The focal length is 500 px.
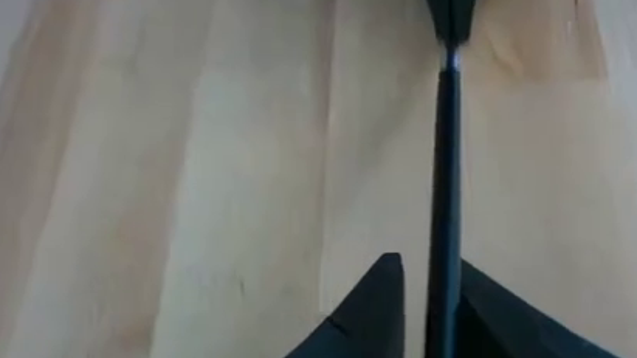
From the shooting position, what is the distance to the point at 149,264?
15.3cm

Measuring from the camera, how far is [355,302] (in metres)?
0.08

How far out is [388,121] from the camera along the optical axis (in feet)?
0.51

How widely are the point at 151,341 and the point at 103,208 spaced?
0.154ft

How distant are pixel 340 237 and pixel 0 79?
14.6cm

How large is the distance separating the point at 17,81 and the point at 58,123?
0.097ft

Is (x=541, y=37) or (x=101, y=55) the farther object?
(x=101, y=55)

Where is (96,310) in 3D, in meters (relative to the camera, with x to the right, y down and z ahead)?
(-0.062, 0.038, 0.150)

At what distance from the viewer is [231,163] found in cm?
16.1

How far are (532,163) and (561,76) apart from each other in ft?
0.10

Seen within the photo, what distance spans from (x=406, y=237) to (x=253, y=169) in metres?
0.05

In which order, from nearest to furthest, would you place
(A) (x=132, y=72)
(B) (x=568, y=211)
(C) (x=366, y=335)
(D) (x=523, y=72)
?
(C) (x=366, y=335), (B) (x=568, y=211), (D) (x=523, y=72), (A) (x=132, y=72)

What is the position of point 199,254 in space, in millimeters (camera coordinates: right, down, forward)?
(-34, 22, 150)

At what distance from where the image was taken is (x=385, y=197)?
0.472 feet

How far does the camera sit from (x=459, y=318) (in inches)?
3.24

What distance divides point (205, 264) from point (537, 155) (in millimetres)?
100

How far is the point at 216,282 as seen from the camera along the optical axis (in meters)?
0.14

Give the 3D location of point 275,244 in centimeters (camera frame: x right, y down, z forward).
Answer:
(-1.2, 1.9, 14.6)

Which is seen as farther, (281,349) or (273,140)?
(273,140)

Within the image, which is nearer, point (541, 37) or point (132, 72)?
point (541, 37)

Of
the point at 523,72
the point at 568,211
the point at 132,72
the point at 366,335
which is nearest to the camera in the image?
the point at 366,335

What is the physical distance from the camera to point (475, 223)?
0.14 meters

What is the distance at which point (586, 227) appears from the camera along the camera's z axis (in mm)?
127
